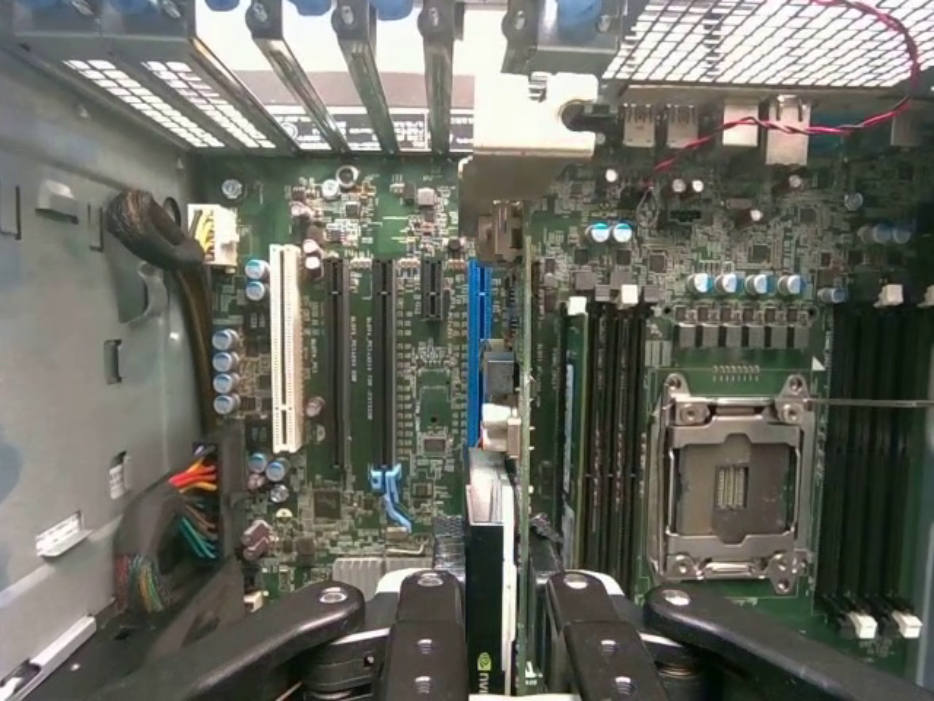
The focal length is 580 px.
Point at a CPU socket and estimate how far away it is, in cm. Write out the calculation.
Position in the image: (731, 460)
Endpoints: (724, 577), (734, 398)
Size in pixels = sqrt((734 - 724)^2 + (577 - 398)^2) = 179 px
True size: about 8.3 cm
Distance from the camera = focal length * true size / size in pixels = 580 * 8.3 / 179 = 26.9 cm
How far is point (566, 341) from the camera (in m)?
0.246
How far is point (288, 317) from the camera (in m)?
0.236
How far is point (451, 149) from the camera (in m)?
0.234
